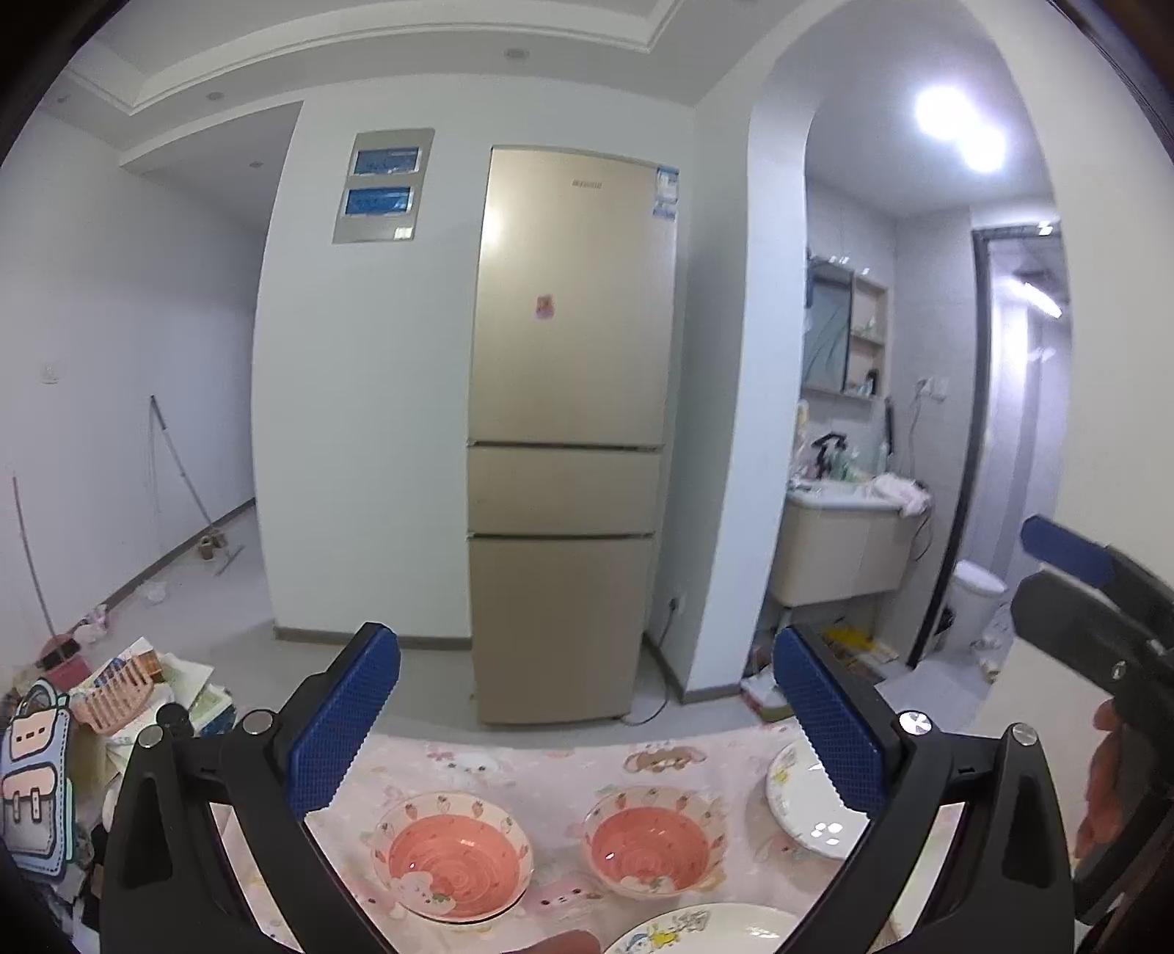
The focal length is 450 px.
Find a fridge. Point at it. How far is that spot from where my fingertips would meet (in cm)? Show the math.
Where the fingertips would meet: pixel (585, 613), depth ≈ 13.1 cm
Fridge: pixel (572, 323), depth ≈ 108.7 cm
Forward = object depth − fingertip depth = 108.7 − 13.1 = 95.6 cm
Right of the fingertips ≈ -3.5 cm
Down from the fingertips ≈ -47.3 cm
Straight-line distance = √(forward² + right² + down²) = √(95.6² + (-3.5)² + (-47.3)²) = 106.7 cm
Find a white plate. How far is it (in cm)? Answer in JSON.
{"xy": [808, 809], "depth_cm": 35.7}
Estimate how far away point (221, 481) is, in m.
2.548
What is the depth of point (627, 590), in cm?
130.3
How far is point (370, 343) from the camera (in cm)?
144.9
